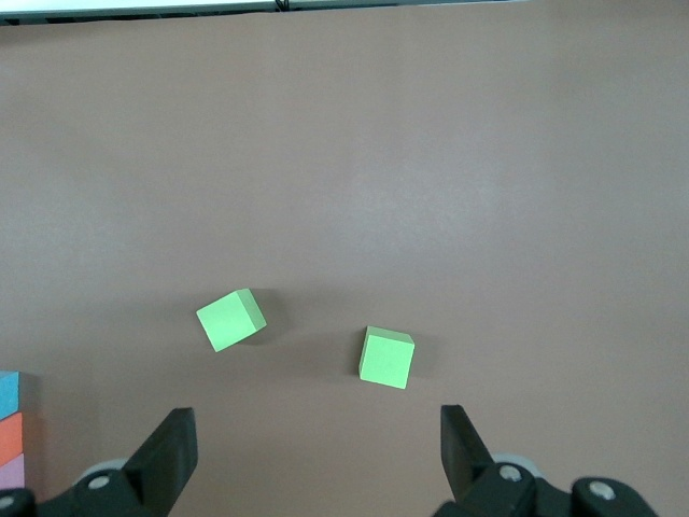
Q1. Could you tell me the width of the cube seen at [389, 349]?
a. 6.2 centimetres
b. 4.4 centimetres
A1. a.

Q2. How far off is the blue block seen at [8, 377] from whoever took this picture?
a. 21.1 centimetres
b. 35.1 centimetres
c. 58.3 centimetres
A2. c.

